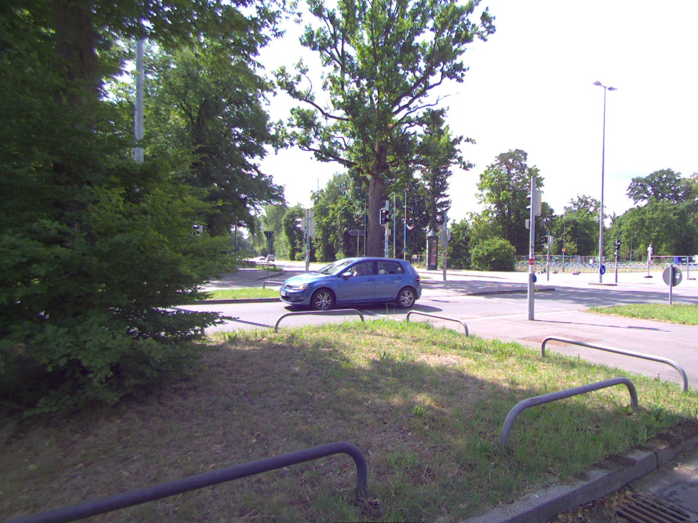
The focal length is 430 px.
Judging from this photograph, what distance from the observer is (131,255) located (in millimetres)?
3825

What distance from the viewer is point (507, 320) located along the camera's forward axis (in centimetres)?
988

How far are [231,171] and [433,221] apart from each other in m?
43.5

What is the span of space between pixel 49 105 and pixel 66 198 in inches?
29.8

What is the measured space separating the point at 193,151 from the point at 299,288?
7.56 metres

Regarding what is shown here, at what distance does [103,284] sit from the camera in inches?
150

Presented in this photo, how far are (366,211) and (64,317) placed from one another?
21.7 meters

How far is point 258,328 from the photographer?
7.78 m

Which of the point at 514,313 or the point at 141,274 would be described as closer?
the point at 141,274

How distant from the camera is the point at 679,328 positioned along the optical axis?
28.0ft

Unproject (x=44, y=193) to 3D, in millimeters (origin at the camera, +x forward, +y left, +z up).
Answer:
(3887, 2610, 558)

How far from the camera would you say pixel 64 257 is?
330 cm

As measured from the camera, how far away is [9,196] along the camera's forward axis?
403cm

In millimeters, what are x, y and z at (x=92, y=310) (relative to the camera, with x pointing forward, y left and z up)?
(3624, 2066, -387)

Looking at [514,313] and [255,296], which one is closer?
[514,313]

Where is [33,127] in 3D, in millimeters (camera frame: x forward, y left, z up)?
(3756, 2601, 1067)

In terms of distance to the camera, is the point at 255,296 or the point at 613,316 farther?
the point at 255,296

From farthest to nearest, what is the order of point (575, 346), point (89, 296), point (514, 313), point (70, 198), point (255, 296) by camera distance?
point (255, 296)
point (514, 313)
point (575, 346)
point (70, 198)
point (89, 296)

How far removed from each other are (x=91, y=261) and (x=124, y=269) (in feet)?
0.97

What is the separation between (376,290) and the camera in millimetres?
12153

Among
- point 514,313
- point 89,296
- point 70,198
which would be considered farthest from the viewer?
point 514,313

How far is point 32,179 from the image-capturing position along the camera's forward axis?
13.3ft

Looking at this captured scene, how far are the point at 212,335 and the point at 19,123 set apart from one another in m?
3.99
